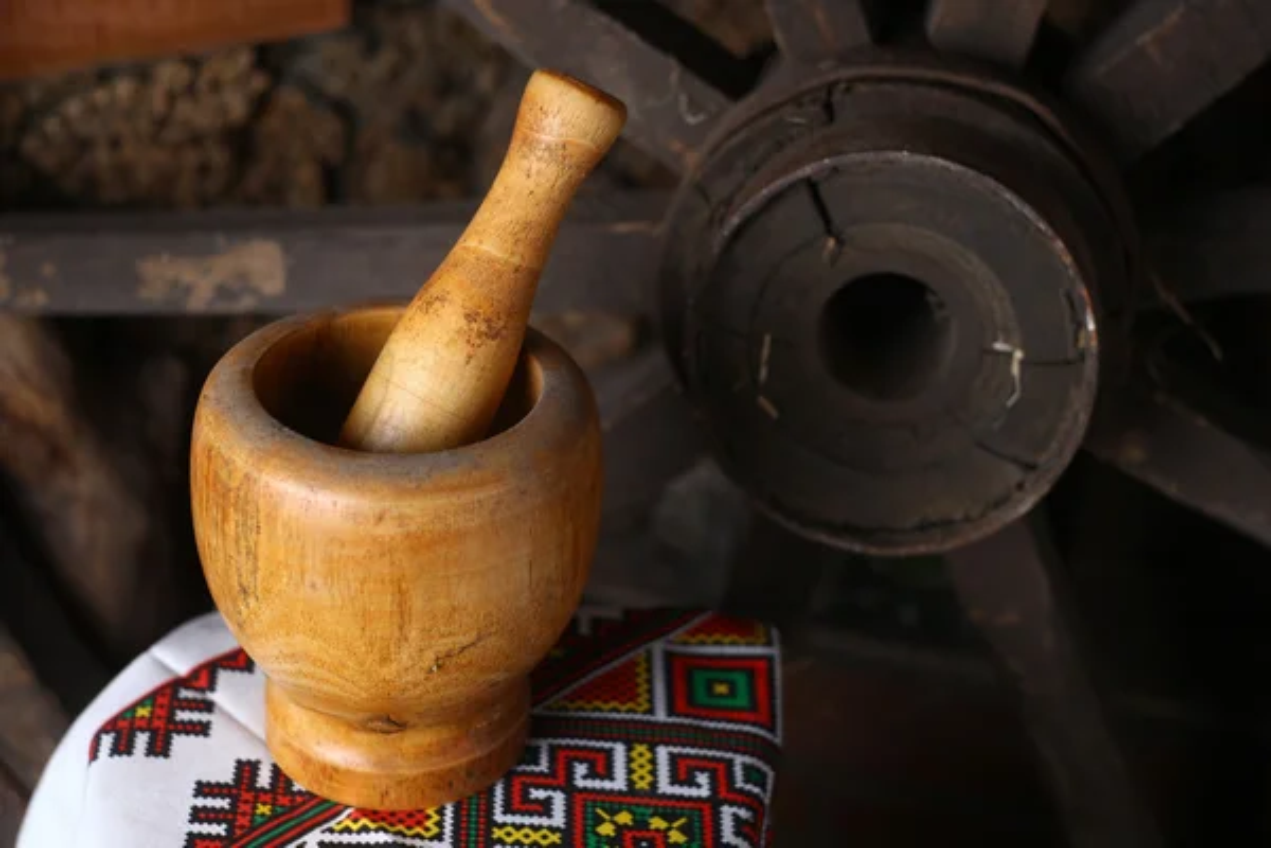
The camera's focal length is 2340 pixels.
Prompt: What's the real length of the mortar base, longest dimension (centimeters)?
Response: 8.0

Prompt: Camera distance of the mortar base (centimeters)?
Response: 74.1

